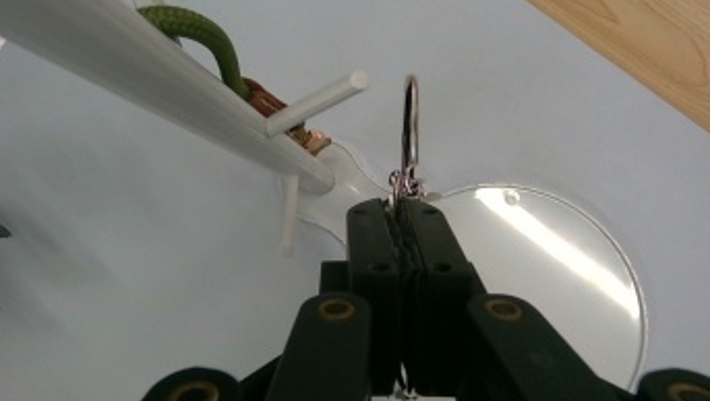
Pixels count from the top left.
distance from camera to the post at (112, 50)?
Approximately 99 millimeters.
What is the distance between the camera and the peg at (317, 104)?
The peg at (317, 104) sits about 160 millimeters away.
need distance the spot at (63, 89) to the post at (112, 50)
They're about 326 millimeters apart.
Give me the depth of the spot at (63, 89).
It's 363 millimeters away.
